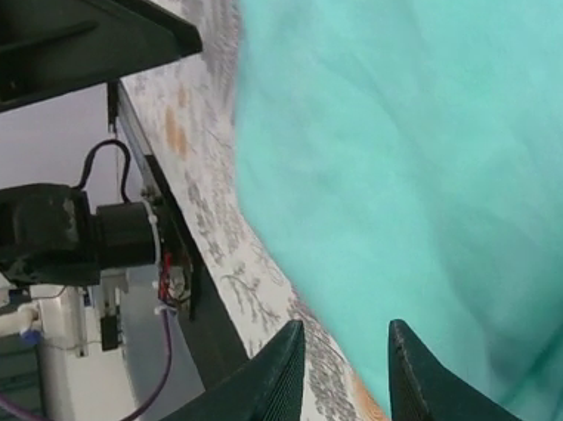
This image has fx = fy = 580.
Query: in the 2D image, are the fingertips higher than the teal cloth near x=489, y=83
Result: no
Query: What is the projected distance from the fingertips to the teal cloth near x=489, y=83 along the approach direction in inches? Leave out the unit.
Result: 1.6
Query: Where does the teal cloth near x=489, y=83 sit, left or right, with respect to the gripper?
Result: right
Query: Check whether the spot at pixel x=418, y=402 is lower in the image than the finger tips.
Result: yes
